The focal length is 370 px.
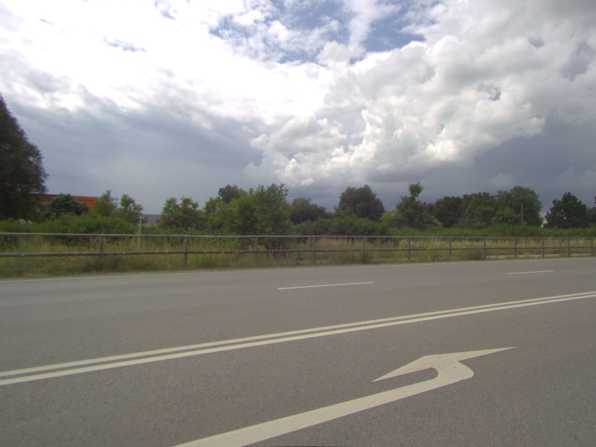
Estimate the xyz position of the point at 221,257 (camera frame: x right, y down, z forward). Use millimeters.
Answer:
(-2771, 1195, 13492)

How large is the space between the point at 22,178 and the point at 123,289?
89.4 ft

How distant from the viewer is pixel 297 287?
341 inches

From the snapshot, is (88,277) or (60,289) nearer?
(60,289)

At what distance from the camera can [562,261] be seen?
54.9ft

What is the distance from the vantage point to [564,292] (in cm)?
852

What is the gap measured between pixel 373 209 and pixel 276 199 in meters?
51.3

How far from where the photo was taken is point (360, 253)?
1607 centimetres

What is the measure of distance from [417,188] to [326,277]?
138 ft

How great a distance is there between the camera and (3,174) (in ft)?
92.5

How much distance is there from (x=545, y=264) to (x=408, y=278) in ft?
29.8

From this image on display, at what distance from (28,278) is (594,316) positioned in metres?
12.2

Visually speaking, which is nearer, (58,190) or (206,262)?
(206,262)

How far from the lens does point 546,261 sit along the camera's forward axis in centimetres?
1657

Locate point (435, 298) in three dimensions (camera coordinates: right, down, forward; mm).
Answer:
(2948, 1537, 7734)

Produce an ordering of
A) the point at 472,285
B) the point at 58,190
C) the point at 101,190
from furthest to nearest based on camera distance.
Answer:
the point at 58,190, the point at 101,190, the point at 472,285

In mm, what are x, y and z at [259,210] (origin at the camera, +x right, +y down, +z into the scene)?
(-1972, -663, 19089)

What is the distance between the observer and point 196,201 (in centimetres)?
3989

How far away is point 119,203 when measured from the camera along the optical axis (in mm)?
34713

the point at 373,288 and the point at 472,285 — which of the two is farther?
the point at 472,285

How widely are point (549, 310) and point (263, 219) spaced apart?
13.9m

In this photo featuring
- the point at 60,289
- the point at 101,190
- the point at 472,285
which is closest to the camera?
the point at 60,289

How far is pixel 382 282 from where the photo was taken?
9721 millimetres
